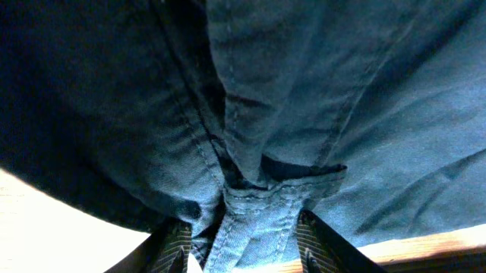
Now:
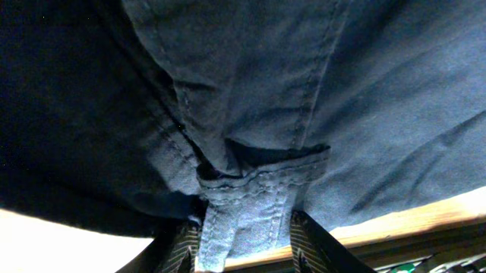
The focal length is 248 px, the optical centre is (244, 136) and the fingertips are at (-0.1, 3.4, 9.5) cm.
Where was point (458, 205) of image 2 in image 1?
[459, 237]
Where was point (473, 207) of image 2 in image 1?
[474, 239]
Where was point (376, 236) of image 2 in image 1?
[380, 259]
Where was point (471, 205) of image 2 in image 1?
[473, 238]
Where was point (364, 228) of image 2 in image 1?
[368, 251]
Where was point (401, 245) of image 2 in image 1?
[404, 269]
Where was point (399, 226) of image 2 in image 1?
[403, 251]
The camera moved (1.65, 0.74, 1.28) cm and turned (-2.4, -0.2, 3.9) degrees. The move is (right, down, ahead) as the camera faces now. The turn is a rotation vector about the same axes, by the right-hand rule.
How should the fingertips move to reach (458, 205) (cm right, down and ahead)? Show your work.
Match in image 1: (459, 237)
Lens distortion: small
With the camera's turn undone = (459, 237) rotated by (2.4, 0.2, -3.9) degrees = (463, 211)
Disparity in y = 211 − 205 = 6 px, too small to triangulate
Estimated depth ≈ 20.8 cm
Right of the camera ≈ 18.2 cm
Down from the camera ≈ 5.9 cm
Offset = (right, down, depth) − fingertips = (18.2, 5.9, 20.8) − (-0.1, 3.4, 9.5) = (18.3, 2.5, 11.3) cm
Between the fingers? no
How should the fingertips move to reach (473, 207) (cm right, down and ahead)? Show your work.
Match in image 1: (474, 239)
Lens distortion: small
With the camera's turn undone = (474, 239) rotated by (2.4, 0.2, -3.9) degrees = (478, 212)
Disparity in x = 478 − 473 = 5 px, too small to triangulate
Estimated depth ≈ 22.3 cm
Right of the camera ≈ 20.9 cm
Down from the camera ≈ 6.4 cm
Offset = (right, down, depth) − fingertips = (20.9, 6.4, 22.3) − (-0.1, 3.4, 9.5) = (21.0, 3.0, 12.8) cm
Between the fingers? no
